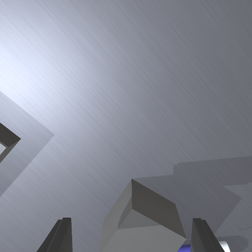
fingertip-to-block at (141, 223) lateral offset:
0.006 meters to the right
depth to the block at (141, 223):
0.163 meters
